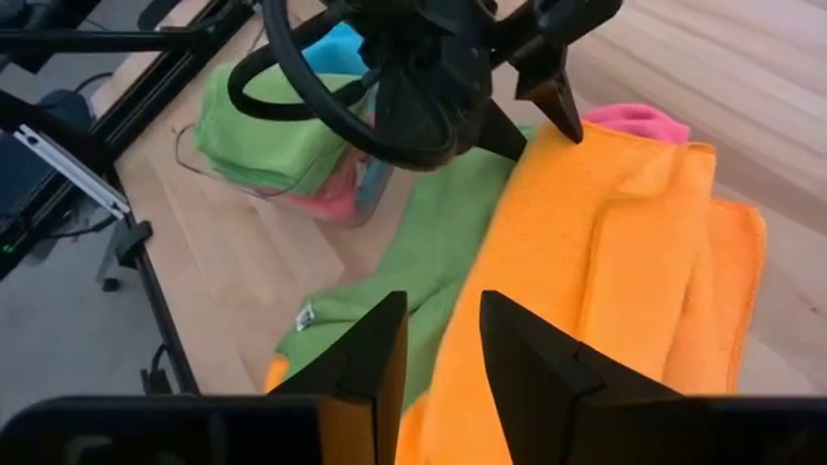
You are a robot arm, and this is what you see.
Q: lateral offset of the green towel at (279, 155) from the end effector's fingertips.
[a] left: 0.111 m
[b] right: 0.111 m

a

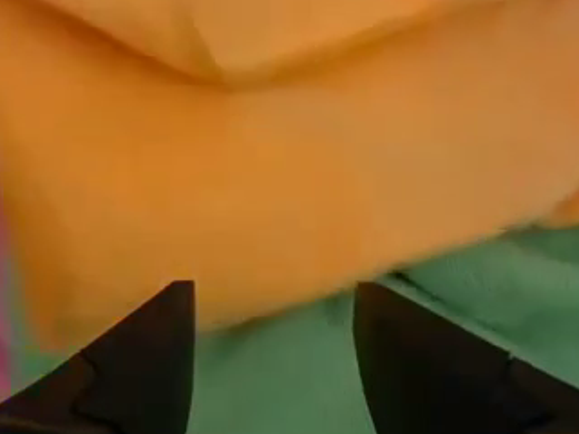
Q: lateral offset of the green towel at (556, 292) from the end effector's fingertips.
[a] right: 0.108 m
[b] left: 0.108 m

a

